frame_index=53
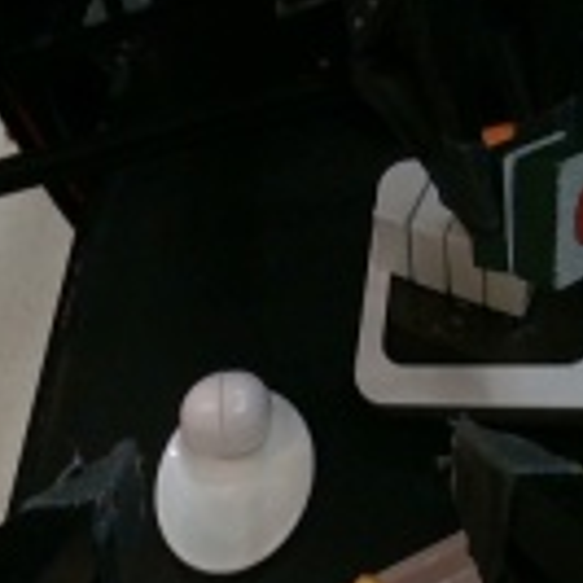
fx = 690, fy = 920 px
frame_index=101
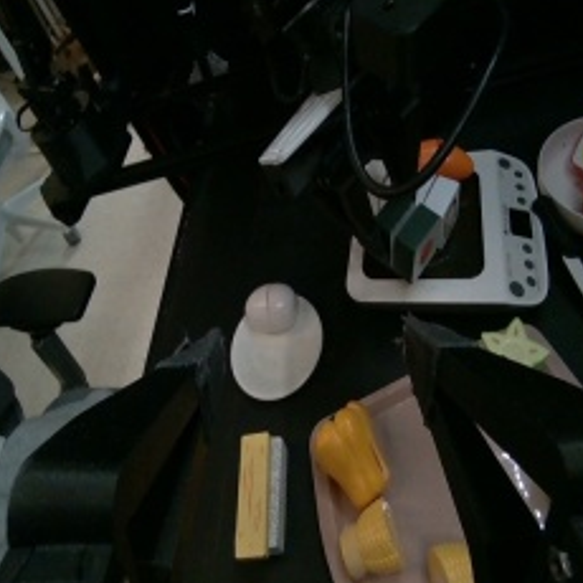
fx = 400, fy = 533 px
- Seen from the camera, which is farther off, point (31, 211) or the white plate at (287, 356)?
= point (31, 211)
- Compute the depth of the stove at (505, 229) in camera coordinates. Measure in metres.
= 0.401
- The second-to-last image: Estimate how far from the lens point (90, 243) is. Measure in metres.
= 0.592
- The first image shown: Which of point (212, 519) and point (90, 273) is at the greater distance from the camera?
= point (90, 273)
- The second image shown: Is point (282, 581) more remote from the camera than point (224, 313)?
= no
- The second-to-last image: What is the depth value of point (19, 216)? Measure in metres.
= 1.743
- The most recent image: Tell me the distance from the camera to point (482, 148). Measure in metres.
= 0.498
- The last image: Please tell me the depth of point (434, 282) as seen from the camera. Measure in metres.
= 0.389
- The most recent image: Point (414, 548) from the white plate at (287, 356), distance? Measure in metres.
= 0.178
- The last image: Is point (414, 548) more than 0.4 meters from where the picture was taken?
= no
